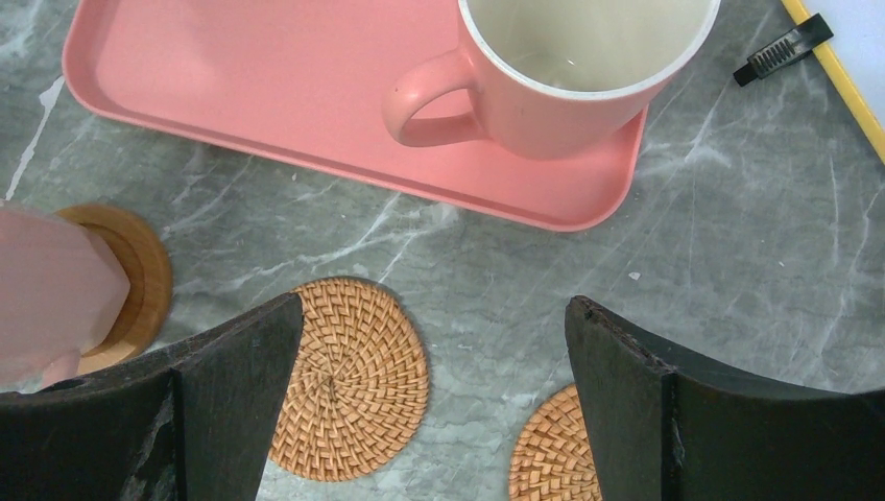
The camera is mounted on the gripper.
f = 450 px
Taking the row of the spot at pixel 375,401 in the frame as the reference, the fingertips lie above it.
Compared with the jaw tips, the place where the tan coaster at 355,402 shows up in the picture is lower.
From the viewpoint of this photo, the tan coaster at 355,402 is 224 mm away.
